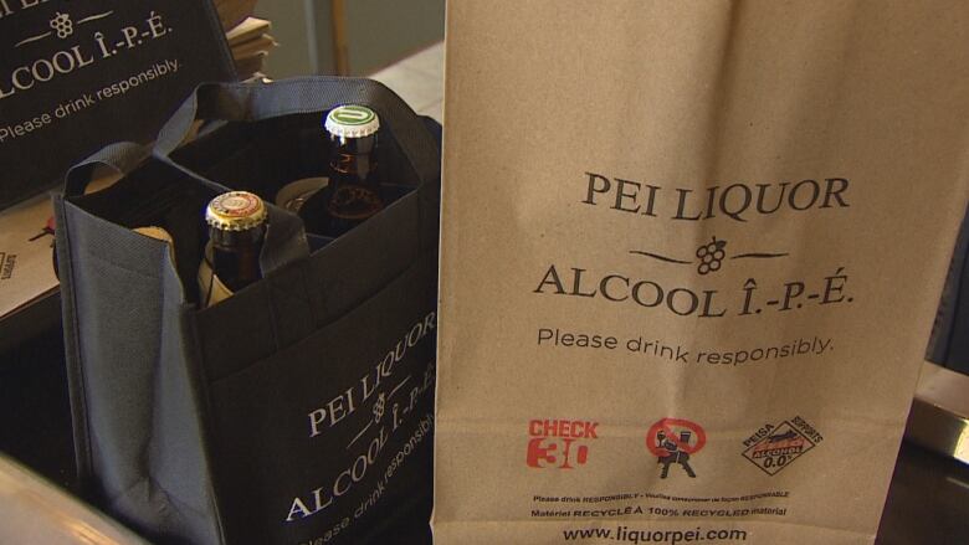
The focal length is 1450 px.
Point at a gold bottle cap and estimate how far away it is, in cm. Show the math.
Position in the image: (235, 211)
Opposite edges: (205, 214), (265, 209)
Span in pixels = √((265 − 205)² + (214 − 209)²) = 60 px
True span ≈ 3.1 cm
Distance = focal length × true span / span in pixels = 1450 × 3.1 / 60 = 74.9 cm
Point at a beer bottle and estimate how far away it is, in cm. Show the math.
Position in the image: (347, 174)
Opposite edges: (334, 236), (362, 106)
Span in pixels = √((362 − 334)² + (236 − 106)²) = 133 px
True span ≈ 7.8 cm
Distance = focal length × true span / span in pixels = 1450 × 7.8 / 133 = 85.0 cm
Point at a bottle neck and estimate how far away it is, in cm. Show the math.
Position in the image: (236, 256)
Opposite edges: (235, 291), (237, 231)
Span in pixels = √((237 − 235)² + (291 − 231)²) = 60 px
True span ≈ 3.2 cm
Distance = focal length × true span / span in pixels = 1450 × 3.2 / 60 = 77.3 cm
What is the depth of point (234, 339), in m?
0.740
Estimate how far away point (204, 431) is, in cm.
74.7
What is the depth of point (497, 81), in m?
0.746
